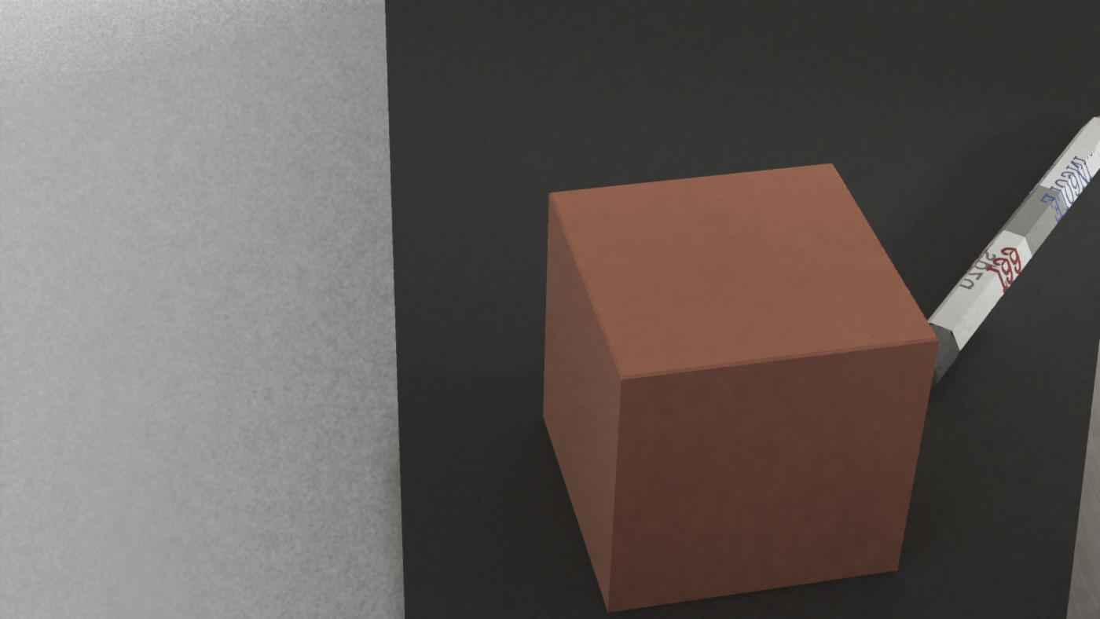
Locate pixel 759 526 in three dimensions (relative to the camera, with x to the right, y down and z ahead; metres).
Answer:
(0.036, 0.037, 0.336)

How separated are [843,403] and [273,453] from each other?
4.71 inches

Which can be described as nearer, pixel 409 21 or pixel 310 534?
pixel 310 534

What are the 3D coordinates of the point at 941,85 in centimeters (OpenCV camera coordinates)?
(9.7, -5.6, 48.6)

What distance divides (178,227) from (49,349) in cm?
2.0

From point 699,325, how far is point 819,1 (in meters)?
0.221

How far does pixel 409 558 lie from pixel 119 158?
0.171 metres

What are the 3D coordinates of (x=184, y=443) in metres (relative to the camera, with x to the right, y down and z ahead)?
(-0.041, 0.015, 0.218)

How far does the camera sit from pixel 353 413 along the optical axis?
0.247 m

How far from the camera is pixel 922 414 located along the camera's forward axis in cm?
32.8

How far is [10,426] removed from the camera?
19.1cm

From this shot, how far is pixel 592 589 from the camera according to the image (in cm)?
34.5

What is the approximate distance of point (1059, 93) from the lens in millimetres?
484

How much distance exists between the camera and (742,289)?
0.327m

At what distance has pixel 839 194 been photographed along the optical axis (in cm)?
35.1

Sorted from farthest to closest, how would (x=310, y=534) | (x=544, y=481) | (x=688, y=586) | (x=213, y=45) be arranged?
(x=544, y=481) → (x=688, y=586) → (x=310, y=534) → (x=213, y=45)

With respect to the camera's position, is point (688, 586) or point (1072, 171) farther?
point (1072, 171)

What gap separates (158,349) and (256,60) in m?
0.032

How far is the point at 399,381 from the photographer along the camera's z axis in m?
0.390

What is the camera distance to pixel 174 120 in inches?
7.72

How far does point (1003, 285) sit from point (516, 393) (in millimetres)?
106

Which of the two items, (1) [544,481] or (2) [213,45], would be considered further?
(1) [544,481]

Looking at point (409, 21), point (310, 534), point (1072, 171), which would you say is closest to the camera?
point (310, 534)
